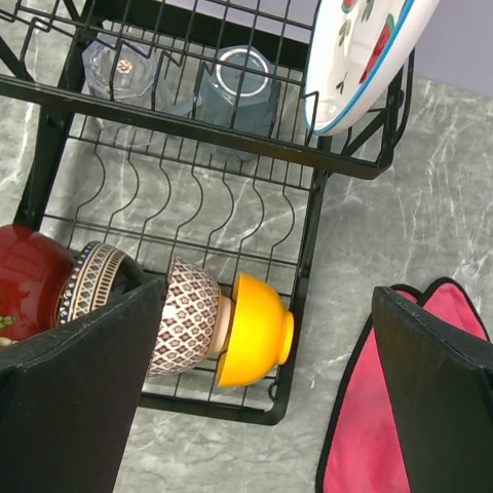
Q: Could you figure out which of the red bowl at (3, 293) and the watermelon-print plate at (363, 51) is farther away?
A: red bowl
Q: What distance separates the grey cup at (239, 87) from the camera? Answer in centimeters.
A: 28.2
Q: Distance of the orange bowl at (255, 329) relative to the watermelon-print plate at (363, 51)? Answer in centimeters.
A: 23.2
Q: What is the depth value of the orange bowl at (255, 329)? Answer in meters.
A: 0.352
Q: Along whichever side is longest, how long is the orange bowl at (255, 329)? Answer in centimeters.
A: 9.4
